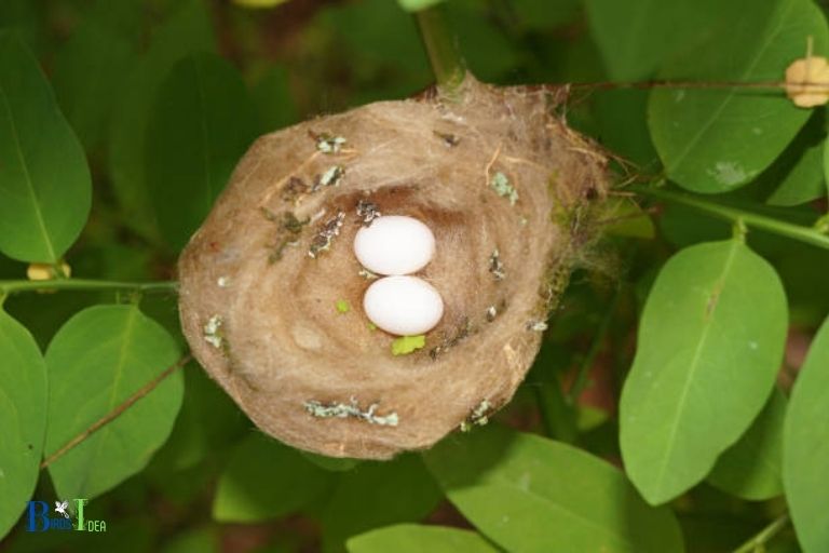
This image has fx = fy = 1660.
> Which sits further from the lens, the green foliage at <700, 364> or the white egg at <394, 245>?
the white egg
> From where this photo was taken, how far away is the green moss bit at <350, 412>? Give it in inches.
10.4 inches
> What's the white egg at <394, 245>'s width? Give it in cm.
1.0 centimetres
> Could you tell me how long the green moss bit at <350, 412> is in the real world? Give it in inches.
0.6 inches
